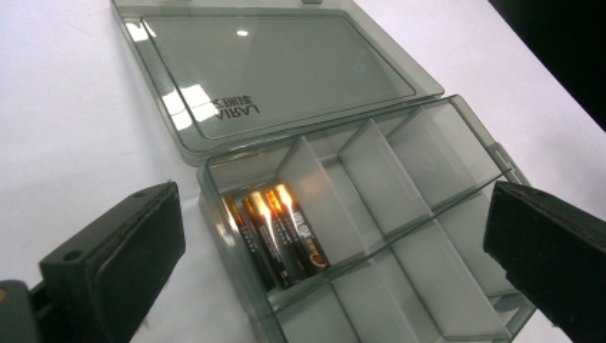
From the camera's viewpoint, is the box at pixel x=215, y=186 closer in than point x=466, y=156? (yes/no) yes
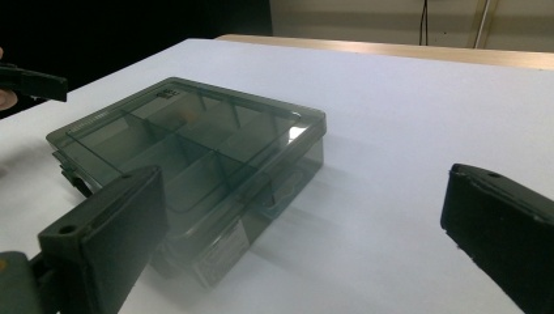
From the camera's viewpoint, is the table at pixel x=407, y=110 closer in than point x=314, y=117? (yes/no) no
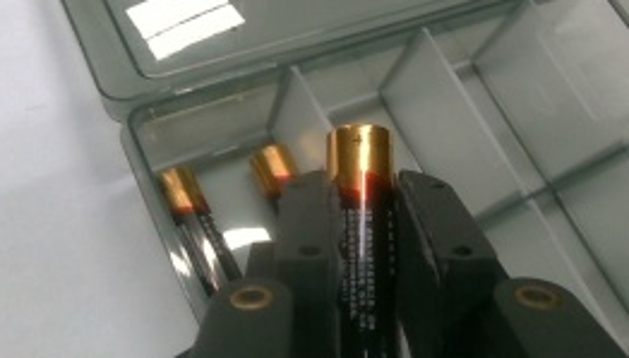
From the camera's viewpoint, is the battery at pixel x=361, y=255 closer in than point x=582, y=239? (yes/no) yes
